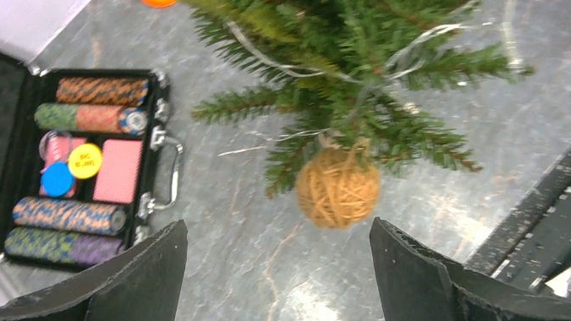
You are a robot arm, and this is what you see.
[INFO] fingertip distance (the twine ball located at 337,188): 8.2 cm
